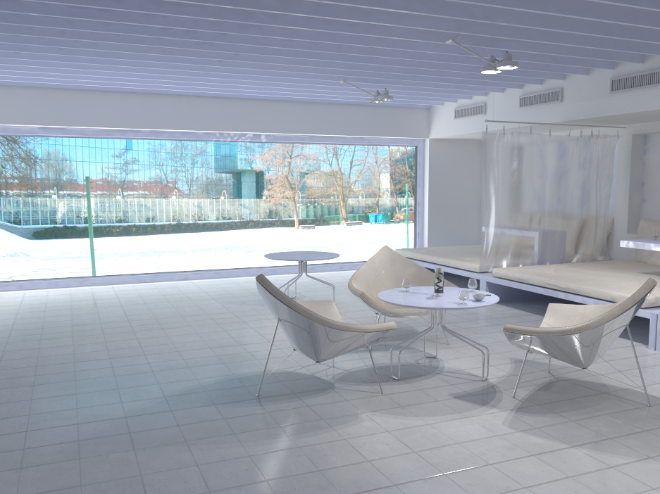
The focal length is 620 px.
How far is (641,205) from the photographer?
24.7 feet

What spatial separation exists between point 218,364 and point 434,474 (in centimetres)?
217

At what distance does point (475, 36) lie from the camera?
527 centimetres

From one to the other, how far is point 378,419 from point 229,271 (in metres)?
5.58

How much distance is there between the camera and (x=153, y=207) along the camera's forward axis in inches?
388

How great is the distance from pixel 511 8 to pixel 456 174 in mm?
5804

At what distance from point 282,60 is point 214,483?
4.40 meters

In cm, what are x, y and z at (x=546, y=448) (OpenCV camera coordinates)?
(107, 99, 305)

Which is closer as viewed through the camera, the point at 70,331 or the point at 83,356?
the point at 83,356

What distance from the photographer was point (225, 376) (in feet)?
13.9

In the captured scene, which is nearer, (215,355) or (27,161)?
(215,355)

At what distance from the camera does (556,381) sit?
411cm

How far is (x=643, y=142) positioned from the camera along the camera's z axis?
7461 millimetres

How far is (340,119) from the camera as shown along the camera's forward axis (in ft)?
29.7

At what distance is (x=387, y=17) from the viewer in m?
4.56

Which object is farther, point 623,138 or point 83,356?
point 623,138

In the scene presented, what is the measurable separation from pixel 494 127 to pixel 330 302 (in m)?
4.70

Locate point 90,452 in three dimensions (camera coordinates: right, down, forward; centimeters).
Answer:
(-116, 100, 303)

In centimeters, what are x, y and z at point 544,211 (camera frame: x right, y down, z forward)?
(242, -40, 703)

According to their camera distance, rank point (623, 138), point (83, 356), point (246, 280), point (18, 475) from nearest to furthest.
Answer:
point (18, 475) → point (83, 356) → point (623, 138) → point (246, 280)

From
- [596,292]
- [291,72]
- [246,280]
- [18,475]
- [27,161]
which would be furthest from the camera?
[27,161]

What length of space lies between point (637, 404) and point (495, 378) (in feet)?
2.86

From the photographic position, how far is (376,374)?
153 inches
